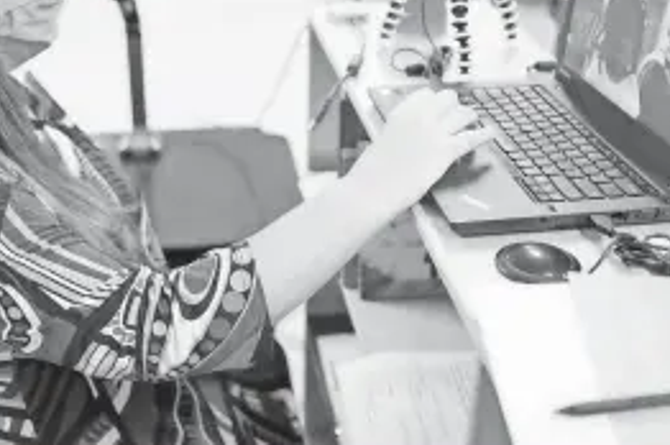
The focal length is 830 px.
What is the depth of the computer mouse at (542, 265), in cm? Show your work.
Edges: (494, 262), (580, 262)
Actual size ≈ 8.4 cm
Size in pixels = 580 - 494 = 86 px
Distance = focal length * actual size / size in pixels = 830 * 8.4 / 86 = 81.1 cm
